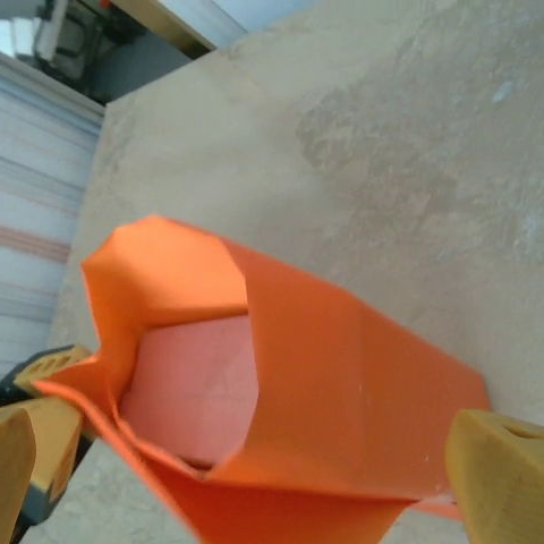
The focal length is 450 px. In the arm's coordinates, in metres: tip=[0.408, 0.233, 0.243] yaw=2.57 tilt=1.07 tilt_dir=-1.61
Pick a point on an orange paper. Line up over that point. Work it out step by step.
Orange paper: pixel (358, 399)
Spot straight below the gripper: (520, 442)
Offset right in the image: about -0.014 m
Offset up in the image: about 0.012 m
Image right, in the arm's axes = (cos(yaw), sin(yaw)) = (cos(2.57), sin(2.57)) = (-0.841, 0.541)
Image up, in the arm's axes = (-sin(yaw), cos(yaw)) = (-0.541, -0.841)
Move = offset right * image right + offset up * image up = -0.014 * (-0.841, 0.541) + 0.012 * (-0.541, -0.841) = (0.005, -0.018) m
New position = tip + move = (0.408, 0.233) + (0.005, -0.018) = (0.413, 0.215) m
Length of the move = sqrt(0.005^2 + (-0.018)^2) = 0.019 m
Already lined up (within 0.02 m)? 0.019 < 0.02, so yes
